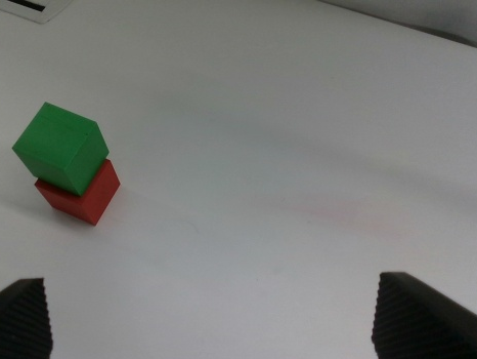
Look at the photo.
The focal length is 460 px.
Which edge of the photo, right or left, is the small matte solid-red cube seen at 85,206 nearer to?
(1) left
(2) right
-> 1
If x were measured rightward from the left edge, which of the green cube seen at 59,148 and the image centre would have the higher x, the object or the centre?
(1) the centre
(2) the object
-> 1
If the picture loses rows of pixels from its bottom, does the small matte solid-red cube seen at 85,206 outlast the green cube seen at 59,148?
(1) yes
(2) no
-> 2
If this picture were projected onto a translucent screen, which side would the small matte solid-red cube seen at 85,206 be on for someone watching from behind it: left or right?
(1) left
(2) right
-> 2
